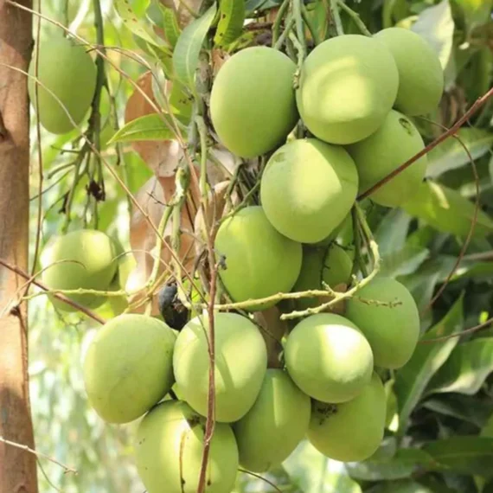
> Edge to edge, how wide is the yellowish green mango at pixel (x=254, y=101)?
0.064 meters
